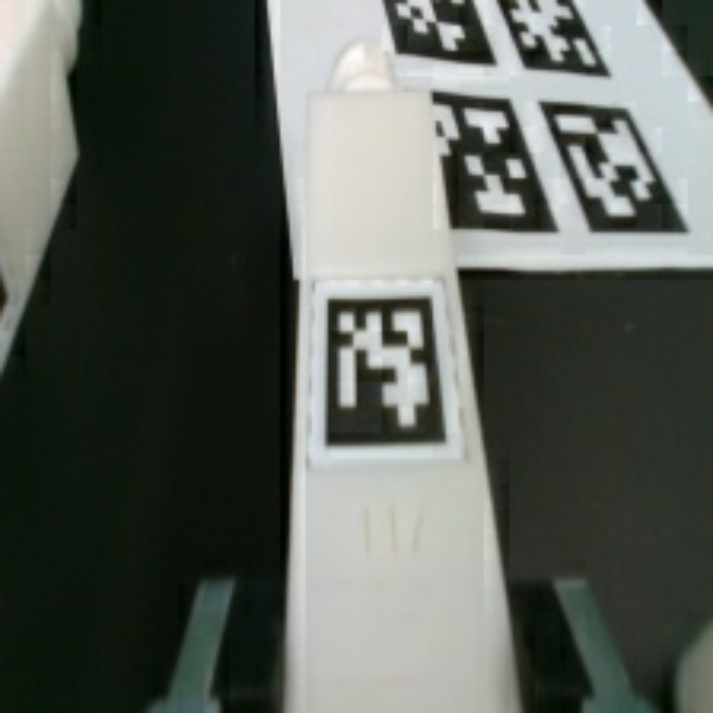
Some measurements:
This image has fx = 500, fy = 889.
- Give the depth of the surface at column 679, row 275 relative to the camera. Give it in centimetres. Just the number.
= 19
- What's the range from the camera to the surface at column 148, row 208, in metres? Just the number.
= 0.15
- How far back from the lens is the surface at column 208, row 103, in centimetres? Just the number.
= 18
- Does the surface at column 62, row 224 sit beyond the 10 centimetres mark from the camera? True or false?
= true
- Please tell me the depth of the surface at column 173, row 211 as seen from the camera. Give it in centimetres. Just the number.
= 15
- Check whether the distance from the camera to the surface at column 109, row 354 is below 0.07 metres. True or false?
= false
